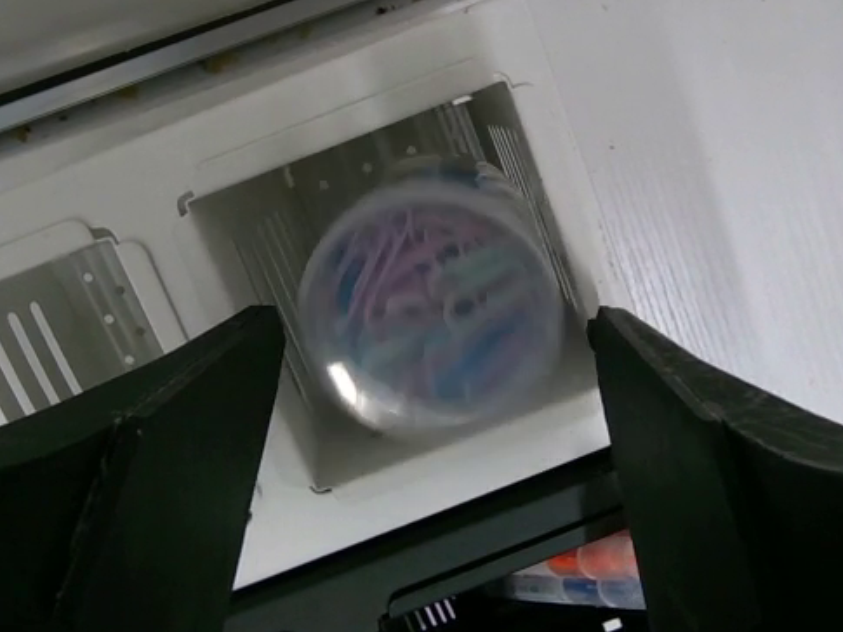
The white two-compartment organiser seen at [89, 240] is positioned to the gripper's left.
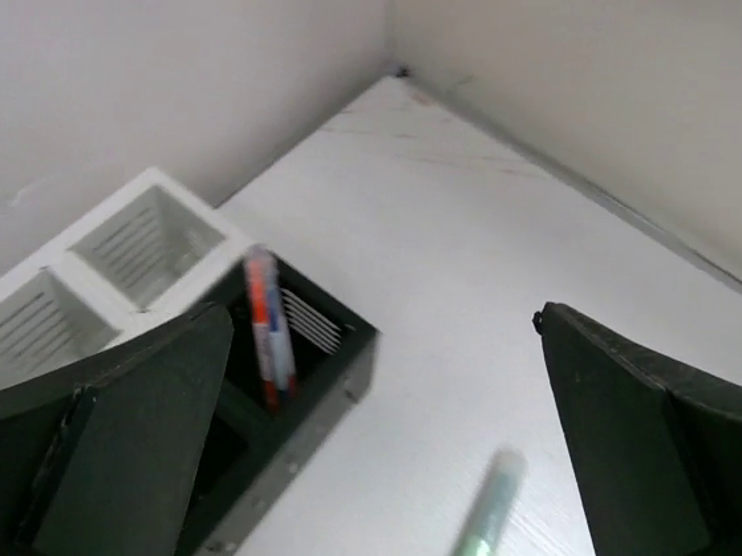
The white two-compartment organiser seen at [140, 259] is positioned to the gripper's left.
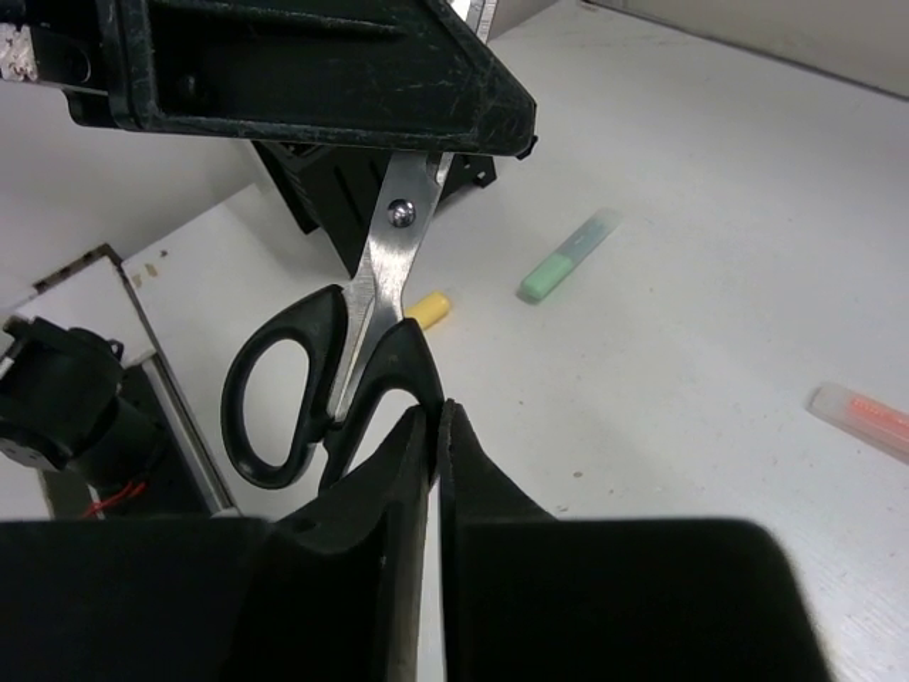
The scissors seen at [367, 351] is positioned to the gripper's left.
